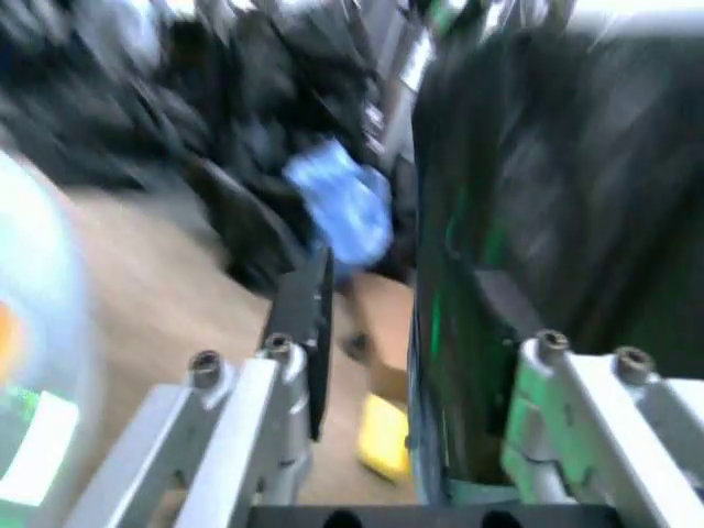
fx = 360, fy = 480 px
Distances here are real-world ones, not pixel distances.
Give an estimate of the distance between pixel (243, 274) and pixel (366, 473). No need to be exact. 40 cm.
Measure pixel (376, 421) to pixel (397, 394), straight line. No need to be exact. 11 cm.
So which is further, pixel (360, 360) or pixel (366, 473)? Pixel (360, 360).
